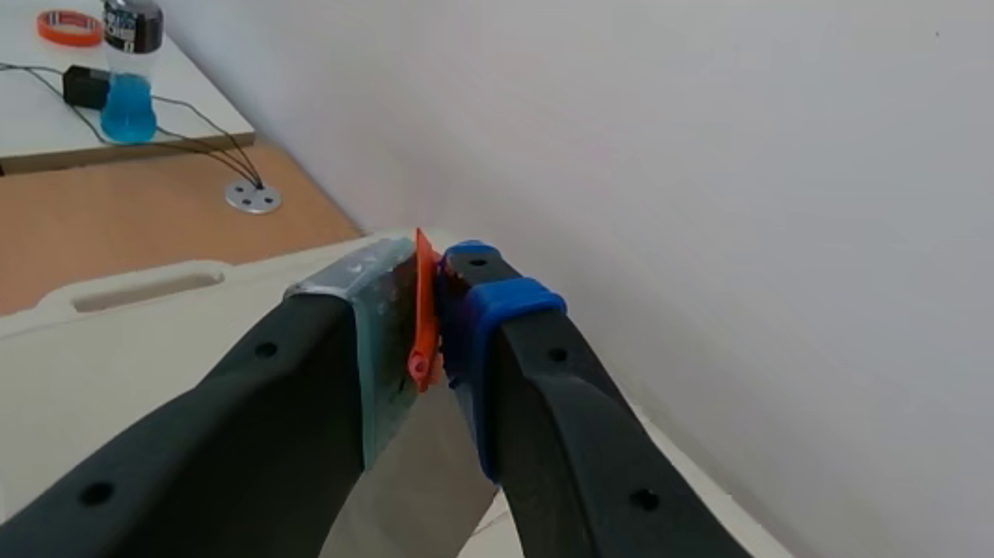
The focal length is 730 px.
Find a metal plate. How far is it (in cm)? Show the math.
Pixel: (252, 199)
Endpoints: (225, 191), (279, 205)
Size in pixels = √((279 - 225)² + (205 - 191)²) = 56 px
Actual size ≈ 7.3 cm
Depth = focal length · actual size / size in pixels = 730 · 7.3 / 56 = 95.2 cm
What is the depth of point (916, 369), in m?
0.55
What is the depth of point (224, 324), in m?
0.50
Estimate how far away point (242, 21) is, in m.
1.10
